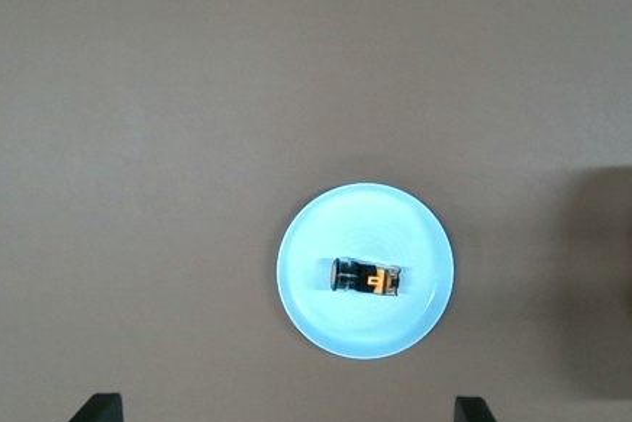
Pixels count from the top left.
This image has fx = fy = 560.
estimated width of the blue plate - 7 inches.
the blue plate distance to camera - 24 inches.
